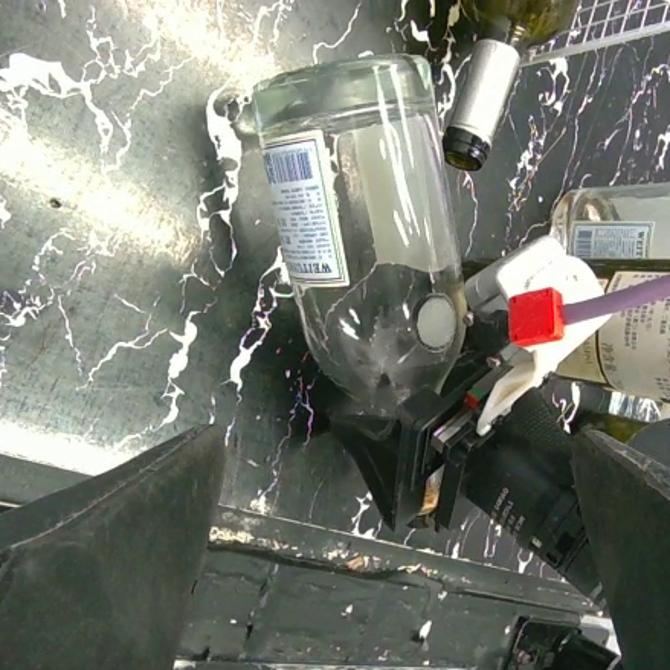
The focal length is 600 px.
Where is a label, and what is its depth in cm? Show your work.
Location: (299, 182)
Opposite edges: (292, 137), (318, 286)
Size in pixels = sqrt((318 - 292)**2 + (286 - 137)**2) = 151 px
Physical size ~ 5.7 cm
Distance = focal length * physical size / size in pixels = 600 * 5.7 / 151 = 22.6 cm
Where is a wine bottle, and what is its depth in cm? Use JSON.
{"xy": [513, 26], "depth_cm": 34.1}
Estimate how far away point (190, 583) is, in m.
0.13
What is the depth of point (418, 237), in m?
0.24
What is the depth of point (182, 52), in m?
0.28
